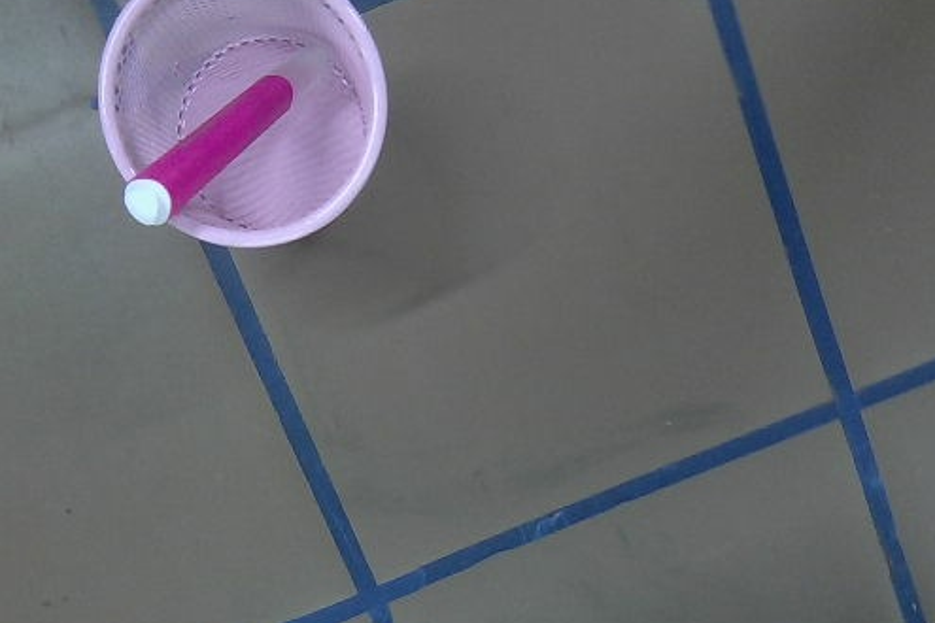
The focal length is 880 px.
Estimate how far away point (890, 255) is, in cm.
39.6
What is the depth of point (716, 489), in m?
0.413
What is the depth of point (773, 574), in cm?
42.2
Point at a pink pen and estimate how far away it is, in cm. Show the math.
Position in the image: (174, 178)
Edge pixels: (211, 116), (240, 153)
Size in pixels = sqrt((240 - 211)^2 + (153 - 116)^2) = 47 px
Actual size: about 1.5 cm
Distance from the camera = focal length * actual size / size in pixels = 880 * 1.5 / 47 = 28.1 cm
